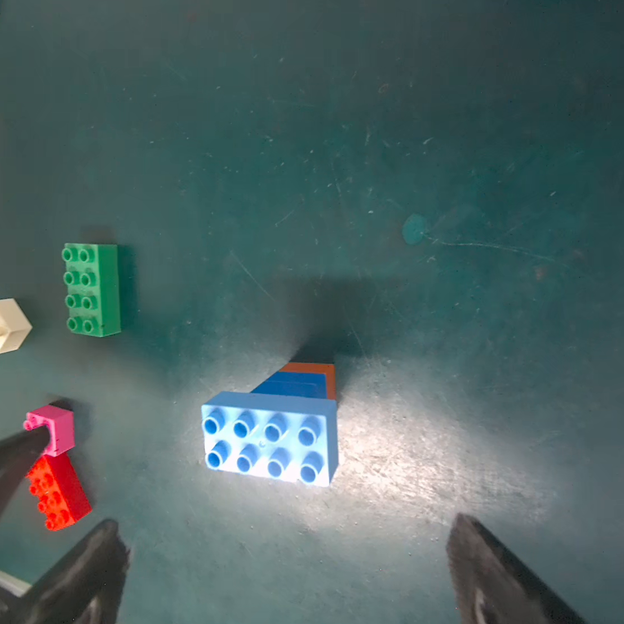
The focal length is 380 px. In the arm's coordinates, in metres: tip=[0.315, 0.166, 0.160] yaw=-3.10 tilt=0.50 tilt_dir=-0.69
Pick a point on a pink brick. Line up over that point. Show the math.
Pink brick: at (63, 437)
Spot straight below the gripper: (371, 382)
Gap right in the picture: about -0.262 m
Gap up in the picture: about -0.075 m
Picture right, in the arm's axes = (cos(yaw), sin(yaw)) = (cos(-3.10), sin(-3.10)) = (-0.999, -0.042)
Picture up, in the arm's axes = (-sin(yaw), cos(yaw)) = (0.042, -0.999)
Move = gap right * picture right + gap up * picture up = -0.262 * (-0.999, -0.042) + (-0.075) * (0.042, -0.999) = (0.259, 0.086) m
Target = tip + move = (0.315, 0.166) + (0.259, 0.086) = (0.574, 0.252) m
Distance to move = sqrt(0.259^2 + 0.086^2) = 0.273 m
Lined up to begin with (within 0.02 m)? 0.273 >= 0.02, so no
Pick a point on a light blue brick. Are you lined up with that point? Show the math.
Light blue brick: at (304, 419)
Spot straight below the gripper: (371, 382)
Gap right in the picture: about -0.017 m
Gap up in the picture: about 0.003 m
Picture right, in the arm's axes = (cos(yaw), sin(yaw)) = (cos(-3.10), sin(-3.10)) = (-0.999, -0.042)
Picture up, in the arm's axes = (-sin(yaw), cos(yaw)) = (0.042, -0.999)
Move = gap right * picture right + gap up * picture up = -0.017 * (-0.999, -0.042) + 0.003 * (0.042, -0.999) = (0.017, -0.002) m
Target = tip + move = (0.315, 0.166) + (0.017, -0.002) = (0.332, 0.164) m
Distance to move = sqrt(0.017^2 + (-0.002)^2) = 0.017 m
Lined up (within 0.02 m)? 0.017 < 0.02, so yes
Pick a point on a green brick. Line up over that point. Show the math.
Green brick: at (90, 278)
Spot straight below the gripper: (371, 382)
Gap right in the picture: about -0.203 m
Gap up in the picture: about 0.056 m
Picture right, in the arm's axes = (cos(yaw), sin(yaw)) = (cos(-3.10), sin(-3.10)) = (-0.999, -0.042)
Picture up, in the arm's axes = (-sin(yaw), cos(yaw)) = (0.042, -0.999)
Move = gap right * picture right + gap up * picture up = -0.203 * (-0.999, -0.042) + 0.056 * (0.042, -0.999) = (0.205, -0.047) m
Target = tip + move = (0.315, 0.166) + (0.205, -0.047) = (0.520, 0.119) m
Distance to move = sqrt(0.205^2 + (-0.047)^2) = 0.210 m
Lined up to begin with (within 0.02 m)? 0.210 >= 0.02, so no
